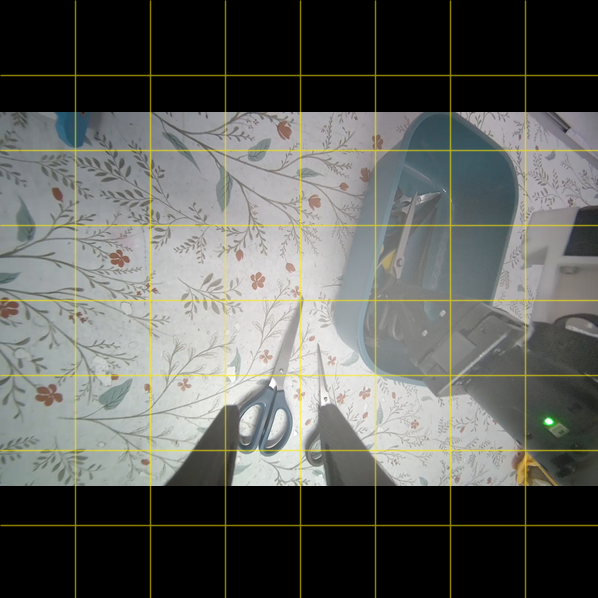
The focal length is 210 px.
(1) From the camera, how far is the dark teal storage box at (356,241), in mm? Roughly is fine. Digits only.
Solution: 228
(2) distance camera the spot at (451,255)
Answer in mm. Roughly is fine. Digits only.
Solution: 269
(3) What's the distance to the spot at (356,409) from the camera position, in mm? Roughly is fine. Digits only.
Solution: 260
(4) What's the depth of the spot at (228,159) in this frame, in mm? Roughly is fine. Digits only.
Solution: 196
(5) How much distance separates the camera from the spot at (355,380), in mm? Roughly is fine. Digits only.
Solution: 255
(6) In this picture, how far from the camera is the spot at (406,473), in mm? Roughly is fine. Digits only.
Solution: 293
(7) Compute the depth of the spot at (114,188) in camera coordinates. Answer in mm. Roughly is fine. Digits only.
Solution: 175
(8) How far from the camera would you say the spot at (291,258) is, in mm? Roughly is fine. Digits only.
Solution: 221
